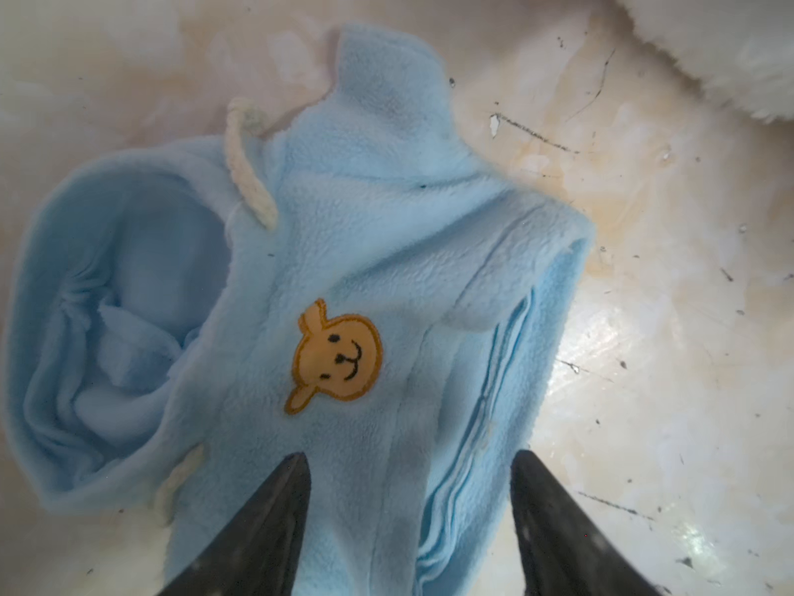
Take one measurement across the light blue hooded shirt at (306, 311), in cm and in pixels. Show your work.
True span: about 17.3 cm
Endpoints: (33, 227), (547, 386)
Span in pixels = sqrt((547 - 33)^2 + (386 - 227)^2) = 538 px
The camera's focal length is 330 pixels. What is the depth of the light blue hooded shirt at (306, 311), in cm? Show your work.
Depth = focal length * true span / span in pixels = 330 * 17.3 / 538 = 10.6 cm
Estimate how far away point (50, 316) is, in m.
0.111
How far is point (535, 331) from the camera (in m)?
0.118
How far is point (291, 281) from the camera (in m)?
0.098
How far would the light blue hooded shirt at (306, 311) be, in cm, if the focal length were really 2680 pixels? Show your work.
Depth = focal length * true span / span in pixels = 2680 * 17.3 / 538 = 86.2 cm
